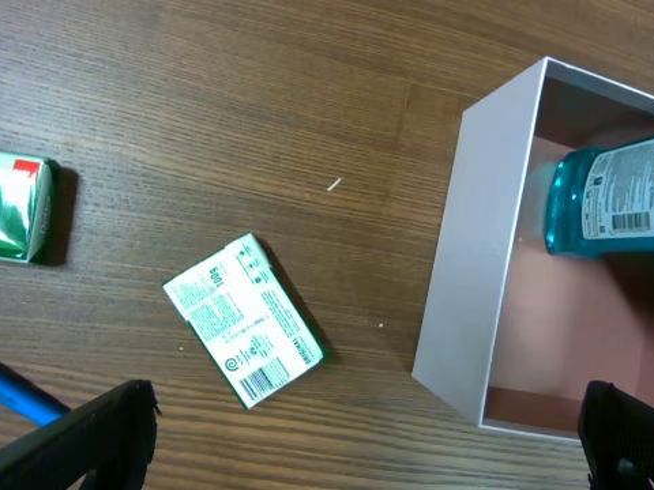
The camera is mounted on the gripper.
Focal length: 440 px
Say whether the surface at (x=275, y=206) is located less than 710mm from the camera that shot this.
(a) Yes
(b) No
a
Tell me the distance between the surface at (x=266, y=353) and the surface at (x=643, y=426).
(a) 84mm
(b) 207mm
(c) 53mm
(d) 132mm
b
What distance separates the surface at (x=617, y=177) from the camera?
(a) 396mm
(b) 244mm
b
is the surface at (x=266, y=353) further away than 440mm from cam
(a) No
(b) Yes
a
